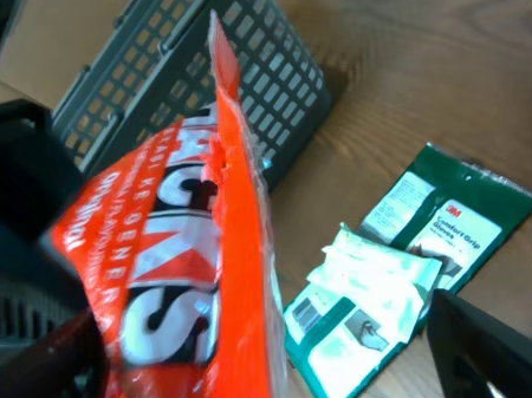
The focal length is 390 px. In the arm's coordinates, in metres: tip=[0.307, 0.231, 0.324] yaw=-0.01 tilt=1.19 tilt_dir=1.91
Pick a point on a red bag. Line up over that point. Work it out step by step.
Red bag: pixel (162, 232)
Spot straight below the gripper: (259, 329)
Offset right in the image: about -0.006 m
Offset up in the image: about 0.017 m
Image right, in the arm's axes = (cos(yaw), sin(yaw)) = (cos(-0.01), sin(-0.01)) = (1.000, -0.010)
Image up, in the arm's axes = (-sin(yaw), cos(yaw)) = (0.010, 1.000)
Move = offset right * image right + offset up * image up = -0.006 * (1.000, -0.010) + 0.017 * (0.010, 1.000) = (-0.006, 0.017) m
New position = tip + move = (0.307, 0.231) + (-0.006, 0.017) = (0.301, 0.248) m
Length of the move = sqrt((-0.006)^2 + 0.017^2) = 0.018 m
Lined up already (within 0.02 m)? 0.018 < 0.02, so yes
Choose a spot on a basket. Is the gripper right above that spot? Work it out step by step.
Basket: pixel (147, 83)
Spot straight below the gripper: (259, 329)
Offset right in the image: about -0.205 m
Offset up in the image: about 0.309 m
Image right, in the arm's axes = (cos(yaw), sin(yaw)) = (cos(-0.01), sin(-0.01)) = (1.000, -0.010)
Image up, in the arm's axes = (-sin(yaw), cos(yaw)) = (0.010, 1.000)
Move = offset right * image right + offset up * image up = -0.205 * (1.000, -0.010) + 0.309 * (0.010, 1.000) = (-0.202, 0.311) m
New position = tip + move = (0.307, 0.231) + (-0.202, 0.311) = (0.105, 0.542) m
Length of the move = sqrt((-0.202)^2 + 0.311^2) = 0.371 m
Lined up (within 0.02 m)? 0.371 >= 0.02, so no
